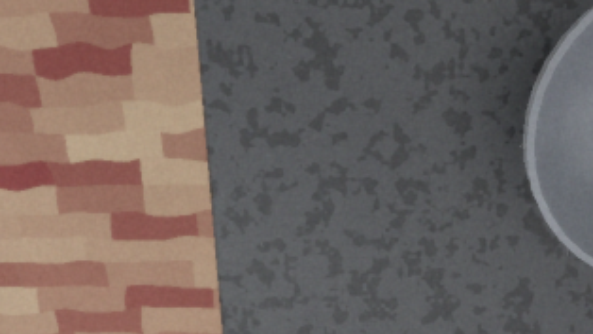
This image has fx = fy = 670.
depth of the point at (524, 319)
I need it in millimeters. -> 318 millimeters
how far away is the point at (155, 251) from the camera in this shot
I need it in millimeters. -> 1185 millimeters
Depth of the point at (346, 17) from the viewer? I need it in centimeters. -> 29.4 centimeters
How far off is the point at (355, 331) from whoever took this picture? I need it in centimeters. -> 32.7 centimeters
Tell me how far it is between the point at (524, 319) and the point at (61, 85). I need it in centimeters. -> 97.2 centimeters
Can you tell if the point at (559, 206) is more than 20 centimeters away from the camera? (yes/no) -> yes
